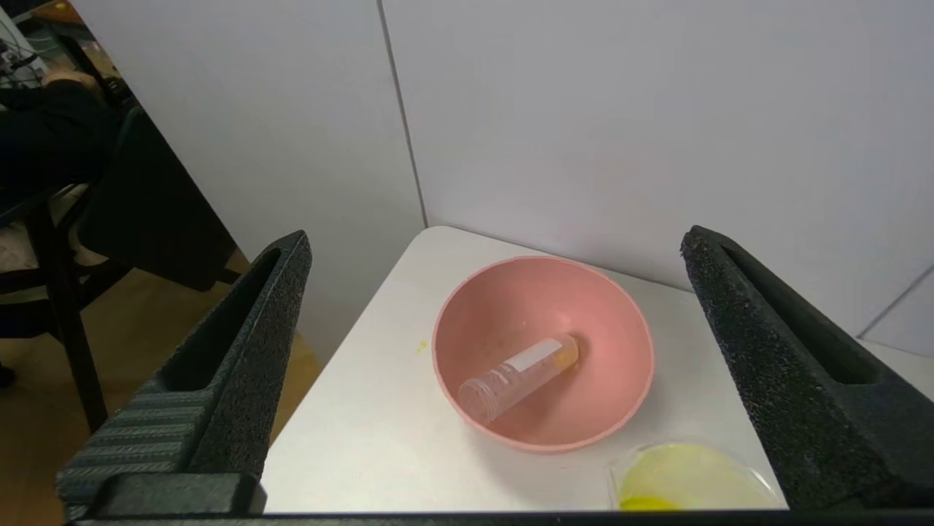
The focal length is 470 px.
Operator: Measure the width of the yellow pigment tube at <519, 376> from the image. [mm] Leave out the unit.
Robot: 31
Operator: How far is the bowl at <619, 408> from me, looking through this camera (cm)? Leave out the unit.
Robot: 29.9
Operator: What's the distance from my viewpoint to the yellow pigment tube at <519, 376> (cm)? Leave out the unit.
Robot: 33.2
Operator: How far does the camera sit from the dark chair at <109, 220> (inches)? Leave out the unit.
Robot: 31.5
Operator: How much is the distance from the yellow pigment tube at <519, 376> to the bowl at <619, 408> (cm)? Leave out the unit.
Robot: 7.0
